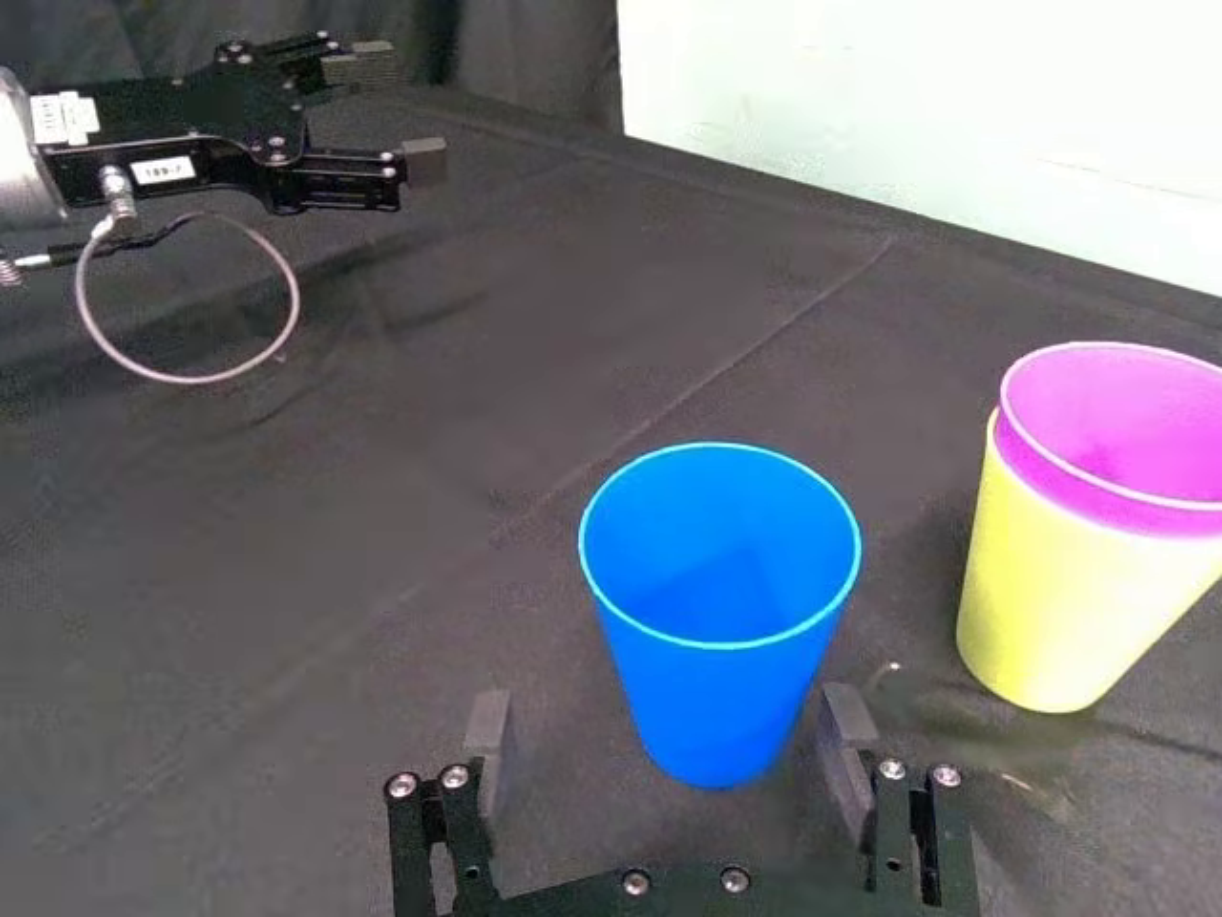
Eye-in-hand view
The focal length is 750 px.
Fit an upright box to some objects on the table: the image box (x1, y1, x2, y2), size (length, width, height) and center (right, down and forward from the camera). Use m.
1. blue plastic cup: [579, 443, 861, 789]; [0.063, 0.062, 0.082]; [0.027, 0.047, 0.200] m

